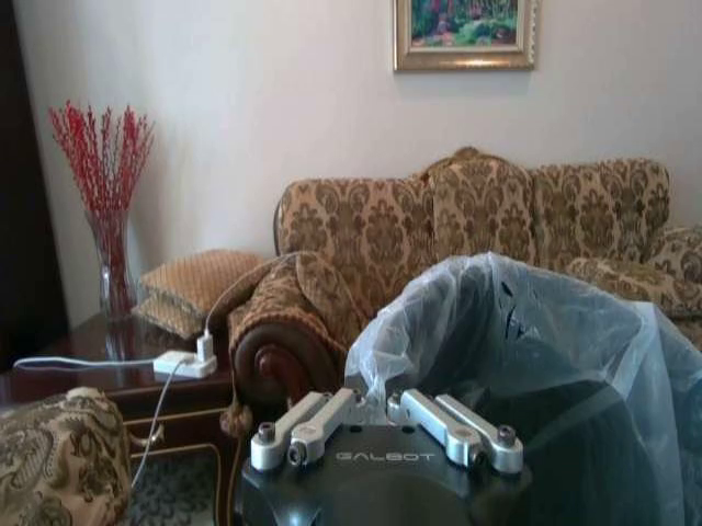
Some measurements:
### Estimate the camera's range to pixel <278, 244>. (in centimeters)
Close to 186.9 cm.

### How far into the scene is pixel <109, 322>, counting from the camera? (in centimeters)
Maybe 163.9 cm.

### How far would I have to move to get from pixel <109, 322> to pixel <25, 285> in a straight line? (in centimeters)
Around 39.5 cm, point to point.

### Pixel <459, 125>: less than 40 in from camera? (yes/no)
no

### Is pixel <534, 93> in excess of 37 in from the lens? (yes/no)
yes

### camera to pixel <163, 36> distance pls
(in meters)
Roughly 1.788 m.

